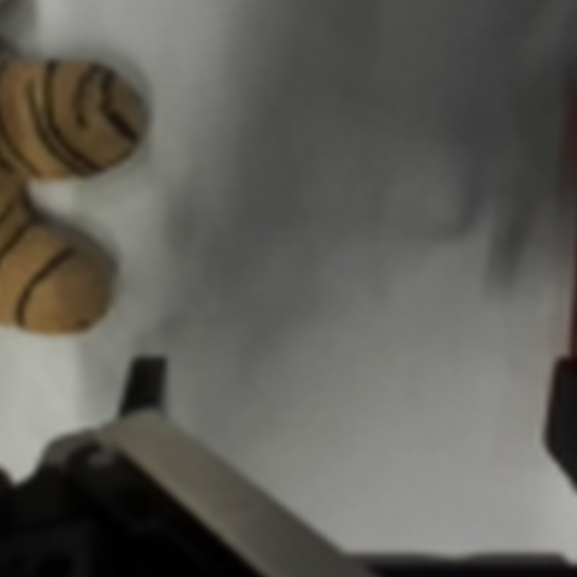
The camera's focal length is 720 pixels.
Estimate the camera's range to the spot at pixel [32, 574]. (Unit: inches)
3.9
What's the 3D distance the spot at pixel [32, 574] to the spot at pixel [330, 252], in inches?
5.3
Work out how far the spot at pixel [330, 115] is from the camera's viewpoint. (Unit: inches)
7.9
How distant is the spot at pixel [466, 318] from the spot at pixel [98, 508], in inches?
5.8
